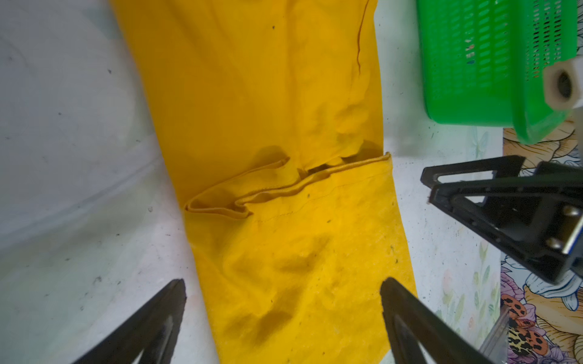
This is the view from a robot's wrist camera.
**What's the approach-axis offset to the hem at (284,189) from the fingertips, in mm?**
67 mm.

